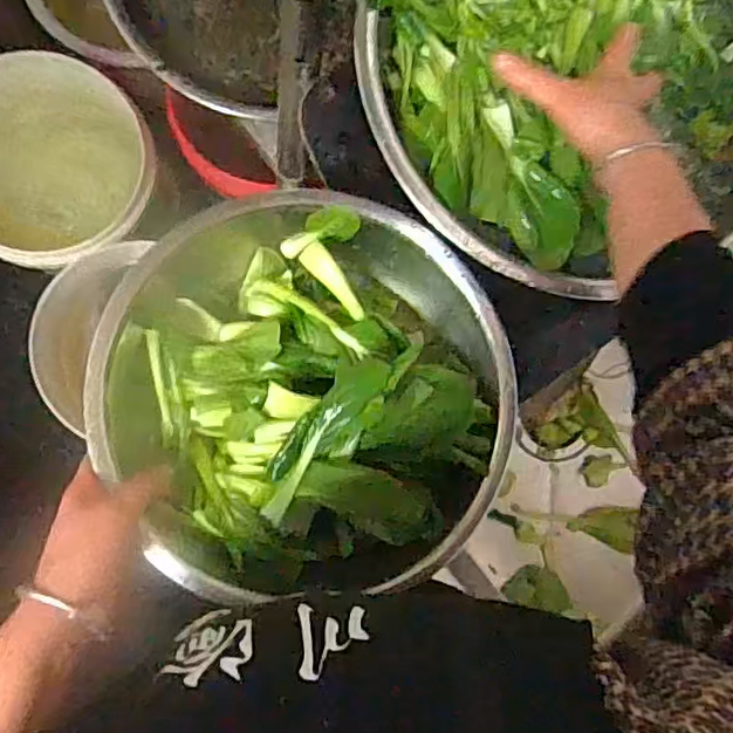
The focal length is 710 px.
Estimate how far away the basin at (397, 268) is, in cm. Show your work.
Endpoints: (83, 404), (519, 404)
Real size ≈ 34.6 cm
Apparent size = 519 − 83 = 436 px
Distance from the camera = focal length × real size ÷ apparent size = 710 × 34.6 ÷ 436 = 56.3 cm
